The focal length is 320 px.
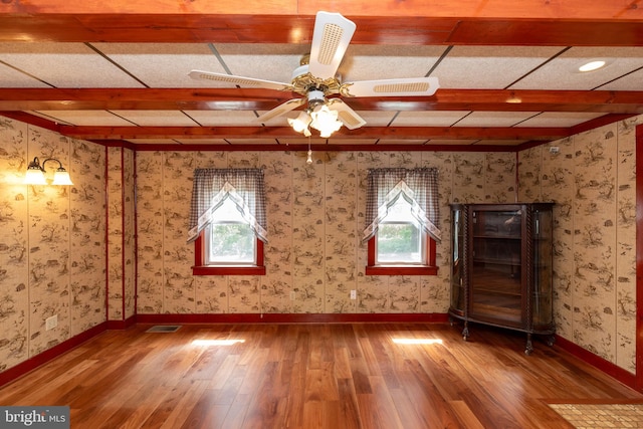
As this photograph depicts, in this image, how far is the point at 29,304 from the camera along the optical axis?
10.1ft

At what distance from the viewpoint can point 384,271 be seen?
14.7 ft

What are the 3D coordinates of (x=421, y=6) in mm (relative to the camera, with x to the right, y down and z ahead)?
(417, -868, 1316)

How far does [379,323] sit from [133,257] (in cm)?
360

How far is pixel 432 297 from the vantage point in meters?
4.51

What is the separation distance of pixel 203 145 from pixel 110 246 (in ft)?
6.01

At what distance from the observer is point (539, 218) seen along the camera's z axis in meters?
3.62

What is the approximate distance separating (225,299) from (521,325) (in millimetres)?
3765

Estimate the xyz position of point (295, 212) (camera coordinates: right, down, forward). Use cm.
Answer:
(-36, -3, 449)

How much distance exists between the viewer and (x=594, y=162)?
325 cm

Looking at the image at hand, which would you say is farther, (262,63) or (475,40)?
(262,63)

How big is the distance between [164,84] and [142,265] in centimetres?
306

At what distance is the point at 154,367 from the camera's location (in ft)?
10.6

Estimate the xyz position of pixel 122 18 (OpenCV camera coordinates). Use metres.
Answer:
(-0.83, -0.82, 1.32)

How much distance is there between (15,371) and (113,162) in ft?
8.21

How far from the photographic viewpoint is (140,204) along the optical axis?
4473 millimetres

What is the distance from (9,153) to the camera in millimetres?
2893

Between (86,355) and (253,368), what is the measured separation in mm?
1927

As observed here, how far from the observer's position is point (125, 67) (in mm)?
2059

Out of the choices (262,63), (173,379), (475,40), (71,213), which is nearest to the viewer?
(475,40)

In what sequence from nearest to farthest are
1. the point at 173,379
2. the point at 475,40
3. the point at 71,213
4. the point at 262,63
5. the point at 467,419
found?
the point at 475,40, the point at 262,63, the point at 467,419, the point at 173,379, the point at 71,213

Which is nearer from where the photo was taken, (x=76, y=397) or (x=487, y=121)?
(x=76, y=397)

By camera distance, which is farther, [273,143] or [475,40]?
[273,143]
